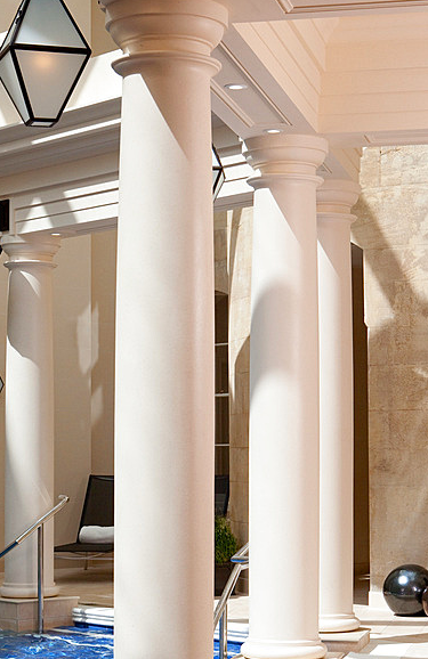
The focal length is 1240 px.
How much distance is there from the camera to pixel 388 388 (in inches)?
464

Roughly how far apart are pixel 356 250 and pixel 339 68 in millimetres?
7826

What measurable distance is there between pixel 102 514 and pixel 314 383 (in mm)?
7970

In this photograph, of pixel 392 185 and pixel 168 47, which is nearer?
pixel 168 47

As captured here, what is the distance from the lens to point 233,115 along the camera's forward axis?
7.08 metres

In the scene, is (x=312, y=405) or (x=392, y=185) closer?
(x=312, y=405)

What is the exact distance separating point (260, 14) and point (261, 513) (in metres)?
3.14

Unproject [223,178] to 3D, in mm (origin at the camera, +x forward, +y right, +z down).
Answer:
(7434, 55, -894)

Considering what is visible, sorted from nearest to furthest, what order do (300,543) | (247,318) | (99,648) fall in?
1. (300,543)
2. (99,648)
3. (247,318)

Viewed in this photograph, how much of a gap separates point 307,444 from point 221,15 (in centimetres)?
304

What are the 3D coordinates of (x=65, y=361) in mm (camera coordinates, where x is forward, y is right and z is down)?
(15961, -1900, 420)

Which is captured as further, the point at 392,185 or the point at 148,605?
the point at 392,185

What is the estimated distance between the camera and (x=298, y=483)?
743 centimetres

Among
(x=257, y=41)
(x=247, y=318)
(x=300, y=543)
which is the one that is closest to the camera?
(x=257, y=41)

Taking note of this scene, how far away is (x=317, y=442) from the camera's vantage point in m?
7.61

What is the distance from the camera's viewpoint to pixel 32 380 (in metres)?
11.7

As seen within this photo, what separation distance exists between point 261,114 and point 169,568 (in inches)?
120

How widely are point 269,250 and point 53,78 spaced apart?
293 centimetres

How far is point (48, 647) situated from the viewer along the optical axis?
33.7 ft

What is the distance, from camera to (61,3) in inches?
191

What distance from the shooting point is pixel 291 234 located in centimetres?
758

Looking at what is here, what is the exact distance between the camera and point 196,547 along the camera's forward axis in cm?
515

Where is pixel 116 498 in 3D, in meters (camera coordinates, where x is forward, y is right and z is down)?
(5.21, -0.41, 0.71)
